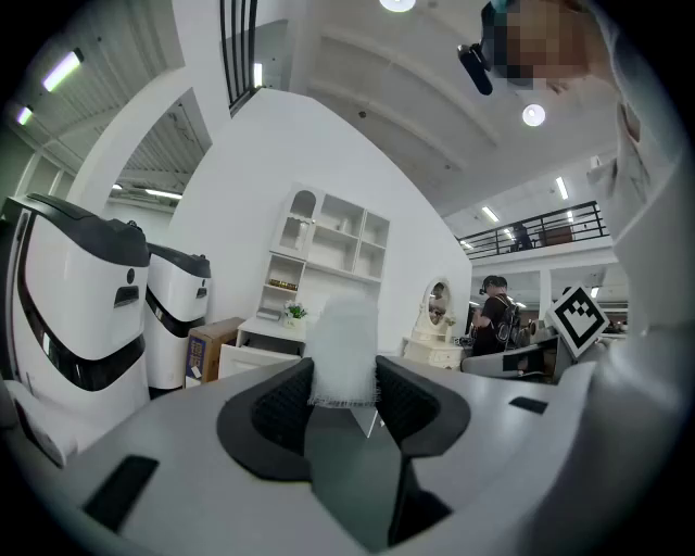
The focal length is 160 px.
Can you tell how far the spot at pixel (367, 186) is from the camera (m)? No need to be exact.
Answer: 1.8 m
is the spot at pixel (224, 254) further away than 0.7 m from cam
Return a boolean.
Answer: true
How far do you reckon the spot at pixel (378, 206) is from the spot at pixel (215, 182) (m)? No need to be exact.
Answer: 1.8 m
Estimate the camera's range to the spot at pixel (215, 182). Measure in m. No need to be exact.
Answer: 1.2 m
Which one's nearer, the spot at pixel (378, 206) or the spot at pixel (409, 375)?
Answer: the spot at pixel (409, 375)
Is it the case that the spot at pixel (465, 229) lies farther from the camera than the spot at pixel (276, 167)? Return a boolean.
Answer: true
